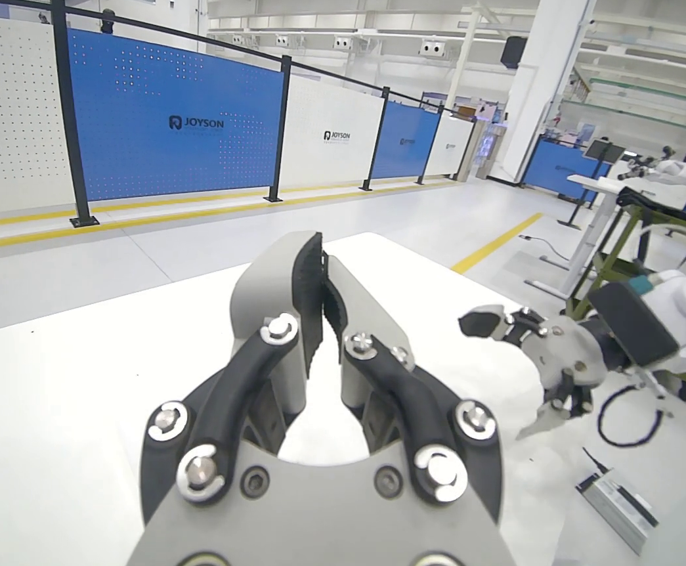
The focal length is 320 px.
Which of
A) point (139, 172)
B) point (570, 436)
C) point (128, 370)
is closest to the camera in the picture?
point (128, 370)

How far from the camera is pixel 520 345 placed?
0.353 meters

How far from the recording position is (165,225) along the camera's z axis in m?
1.918

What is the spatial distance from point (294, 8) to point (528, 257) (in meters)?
6.389

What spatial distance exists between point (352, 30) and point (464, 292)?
6.686m

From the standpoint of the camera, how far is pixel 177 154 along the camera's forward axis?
2007 mm

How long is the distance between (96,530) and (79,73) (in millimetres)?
2101

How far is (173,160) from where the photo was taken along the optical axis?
200.9cm

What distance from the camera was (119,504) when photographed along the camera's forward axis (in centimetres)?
24.9

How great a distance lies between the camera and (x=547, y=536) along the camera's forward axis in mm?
306

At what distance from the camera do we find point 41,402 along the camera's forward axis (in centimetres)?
30.2

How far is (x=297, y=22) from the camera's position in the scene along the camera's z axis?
18.260 feet

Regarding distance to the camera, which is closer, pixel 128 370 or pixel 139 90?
pixel 128 370

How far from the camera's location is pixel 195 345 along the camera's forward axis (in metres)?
0.418

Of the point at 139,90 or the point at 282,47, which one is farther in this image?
the point at 282,47

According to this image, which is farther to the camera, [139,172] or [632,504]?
[139,172]

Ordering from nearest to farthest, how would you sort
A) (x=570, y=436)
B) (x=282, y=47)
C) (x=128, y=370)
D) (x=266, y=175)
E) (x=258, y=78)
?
(x=128, y=370) → (x=570, y=436) → (x=258, y=78) → (x=266, y=175) → (x=282, y=47)

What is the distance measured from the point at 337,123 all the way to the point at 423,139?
1.713m

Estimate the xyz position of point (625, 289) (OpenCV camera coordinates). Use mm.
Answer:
(225, 5, 247)

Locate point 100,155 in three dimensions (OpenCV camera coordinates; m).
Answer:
(-1.414, -0.738, 1.680)

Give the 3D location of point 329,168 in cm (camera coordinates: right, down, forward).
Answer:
(-14.2, -117.8, 315.7)

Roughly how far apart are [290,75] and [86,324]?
2.554 m

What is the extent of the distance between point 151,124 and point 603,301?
7.558 ft
